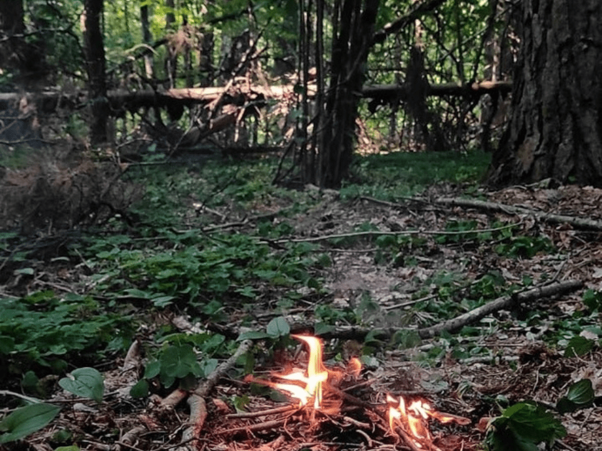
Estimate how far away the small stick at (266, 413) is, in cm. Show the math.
Edge pixels: (227, 418), (298, 407)
Real span ≈ 24.6 cm
Apparent span = √((298 − 227)² + (418 − 407)²) = 72 px
Focal length ≈ 550 px
Distance = focal length × real span ÷ apparent span = 550 × 24.6 ÷ 72 = 187.9 cm
